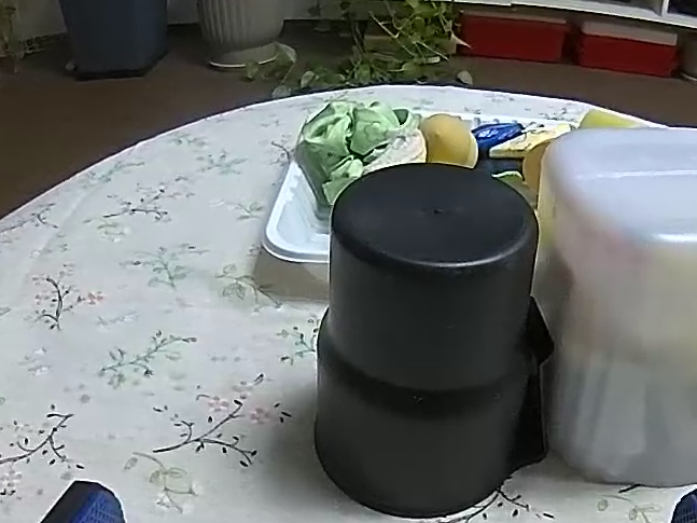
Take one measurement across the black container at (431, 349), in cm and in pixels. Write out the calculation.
Real size: about 13.0 cm
Edge pixels: (428, 516), (440, 165)
Size in the image = sqrt((440 - 428)^2 + (516 - 165)^2) = 351 px
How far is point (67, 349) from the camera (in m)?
0.310
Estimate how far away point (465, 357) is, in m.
0.209
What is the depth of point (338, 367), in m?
0.228
